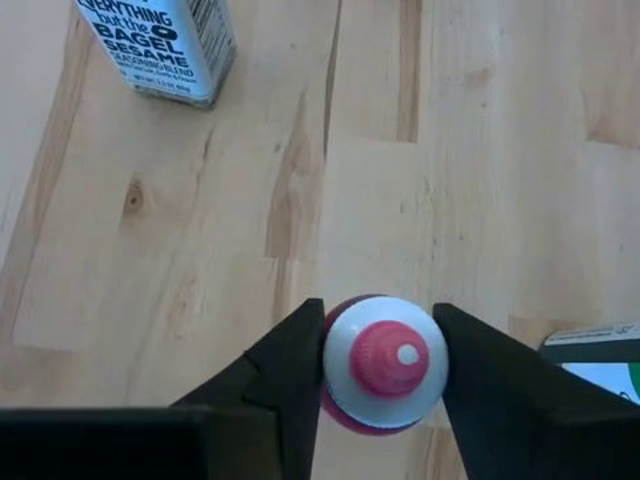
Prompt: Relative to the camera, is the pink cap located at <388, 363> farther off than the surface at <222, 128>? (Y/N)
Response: N.

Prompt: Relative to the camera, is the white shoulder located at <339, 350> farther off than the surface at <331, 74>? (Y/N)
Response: N.

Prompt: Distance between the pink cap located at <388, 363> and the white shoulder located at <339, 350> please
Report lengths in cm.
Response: 1.1 cm.

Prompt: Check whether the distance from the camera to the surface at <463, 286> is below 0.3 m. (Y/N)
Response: Y.

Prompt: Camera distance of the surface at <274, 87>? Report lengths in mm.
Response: 215 mm.

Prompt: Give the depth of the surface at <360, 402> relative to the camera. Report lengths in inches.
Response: 3.4 in.

